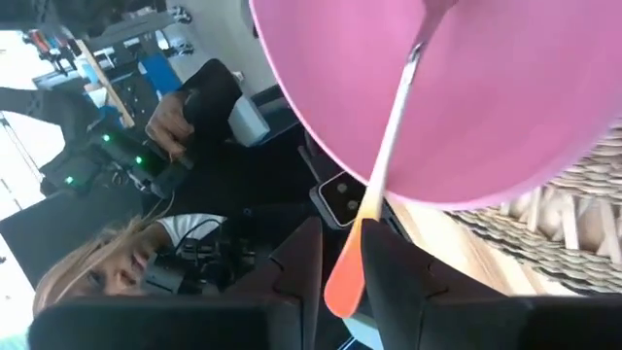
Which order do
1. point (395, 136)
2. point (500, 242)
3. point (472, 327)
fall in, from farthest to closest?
point (500, 242)
point (395, 136)
point (472, 327)

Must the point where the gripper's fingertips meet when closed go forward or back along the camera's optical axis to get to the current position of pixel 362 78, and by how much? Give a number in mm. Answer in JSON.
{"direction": "forward", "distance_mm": 51}

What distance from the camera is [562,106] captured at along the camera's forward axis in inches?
3.37

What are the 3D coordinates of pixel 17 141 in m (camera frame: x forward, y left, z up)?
(2.532, 2.366, 0.288)

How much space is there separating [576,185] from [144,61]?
3.005 m

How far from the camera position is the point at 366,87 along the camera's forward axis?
159 millimetres

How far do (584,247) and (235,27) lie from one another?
2.442m

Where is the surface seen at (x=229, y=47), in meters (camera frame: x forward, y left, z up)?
(2.426, 0.623, 1.001)

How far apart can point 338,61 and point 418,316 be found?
13.1 cm

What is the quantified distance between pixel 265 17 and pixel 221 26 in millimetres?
2566

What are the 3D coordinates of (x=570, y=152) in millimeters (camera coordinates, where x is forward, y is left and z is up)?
(76, -63, 6)

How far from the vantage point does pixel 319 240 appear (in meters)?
0.087

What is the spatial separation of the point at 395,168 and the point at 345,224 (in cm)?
15.0

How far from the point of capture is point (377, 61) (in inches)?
6.28

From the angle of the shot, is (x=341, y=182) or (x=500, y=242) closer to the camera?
(x=500, y=242)

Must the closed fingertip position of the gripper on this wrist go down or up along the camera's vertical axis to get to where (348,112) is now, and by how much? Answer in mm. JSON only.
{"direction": "up", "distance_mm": 51}

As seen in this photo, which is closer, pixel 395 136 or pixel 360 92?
pixel 395 136

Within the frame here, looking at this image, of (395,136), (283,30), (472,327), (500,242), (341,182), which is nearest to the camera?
(472,327)

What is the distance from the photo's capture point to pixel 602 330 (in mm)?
36

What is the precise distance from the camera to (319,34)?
15.7 centimetres

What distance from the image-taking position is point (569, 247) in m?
0.159

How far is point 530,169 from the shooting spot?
0.086 metres

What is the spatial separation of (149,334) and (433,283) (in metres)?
0.051

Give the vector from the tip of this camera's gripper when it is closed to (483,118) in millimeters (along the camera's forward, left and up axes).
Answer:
(8, -54, 40)

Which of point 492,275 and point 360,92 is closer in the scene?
point 360,92

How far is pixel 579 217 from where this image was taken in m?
0.146

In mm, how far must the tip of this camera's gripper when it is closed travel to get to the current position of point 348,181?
175
